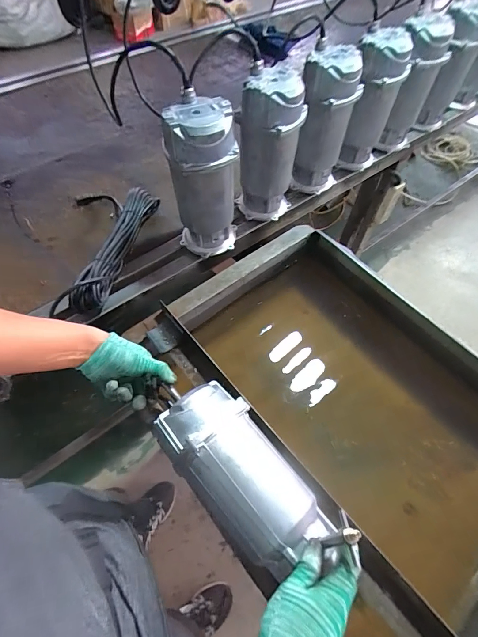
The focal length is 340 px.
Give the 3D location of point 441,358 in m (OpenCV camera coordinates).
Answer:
(0.451, 0.089, 0.759)

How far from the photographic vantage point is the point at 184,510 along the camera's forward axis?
48.83 inches

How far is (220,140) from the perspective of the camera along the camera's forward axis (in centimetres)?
57.9

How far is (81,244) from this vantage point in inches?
33.93

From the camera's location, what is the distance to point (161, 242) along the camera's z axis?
82.9 centimetres

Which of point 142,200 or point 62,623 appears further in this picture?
point 142,200

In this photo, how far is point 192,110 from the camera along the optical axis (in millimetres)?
583

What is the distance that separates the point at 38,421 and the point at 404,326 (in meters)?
1.431

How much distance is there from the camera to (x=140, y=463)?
4.467 ft

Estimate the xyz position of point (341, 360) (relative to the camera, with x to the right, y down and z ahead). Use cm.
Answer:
(26.1, 10.6, 86.8)

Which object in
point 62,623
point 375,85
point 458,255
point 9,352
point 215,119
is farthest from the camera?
point 458,255

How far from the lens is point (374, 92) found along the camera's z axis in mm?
787

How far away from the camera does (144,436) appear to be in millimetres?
1371

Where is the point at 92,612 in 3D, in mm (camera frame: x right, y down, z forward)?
(-119, 240, 278)

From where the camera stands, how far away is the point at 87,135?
1.086 m

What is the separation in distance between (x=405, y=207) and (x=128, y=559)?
7.534ft

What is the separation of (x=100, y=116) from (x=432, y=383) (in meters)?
1.287

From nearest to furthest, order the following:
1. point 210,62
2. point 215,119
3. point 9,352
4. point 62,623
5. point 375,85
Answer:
point 62,623 < point 9,352 < point 215,119 < point 375,85 < point 210,62

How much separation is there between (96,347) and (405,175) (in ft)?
8.585

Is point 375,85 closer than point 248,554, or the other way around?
point 248,554

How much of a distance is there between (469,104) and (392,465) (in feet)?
4.032

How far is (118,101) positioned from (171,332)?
0.980 metres

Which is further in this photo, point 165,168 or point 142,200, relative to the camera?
point 165,168
